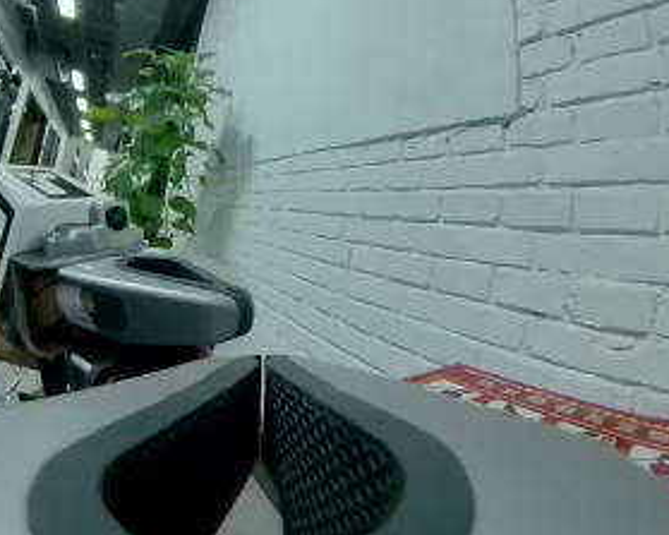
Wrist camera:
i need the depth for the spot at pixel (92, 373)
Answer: Approx. 6.8 in.
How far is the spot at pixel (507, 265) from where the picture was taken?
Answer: Approx. 22.6 in.
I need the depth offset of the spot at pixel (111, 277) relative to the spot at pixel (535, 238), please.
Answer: Approx. -15.0 in.
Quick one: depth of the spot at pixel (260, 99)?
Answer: Approx. 50.8 in.
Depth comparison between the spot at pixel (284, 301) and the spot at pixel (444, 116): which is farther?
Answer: The spot at pixel (284, 301).
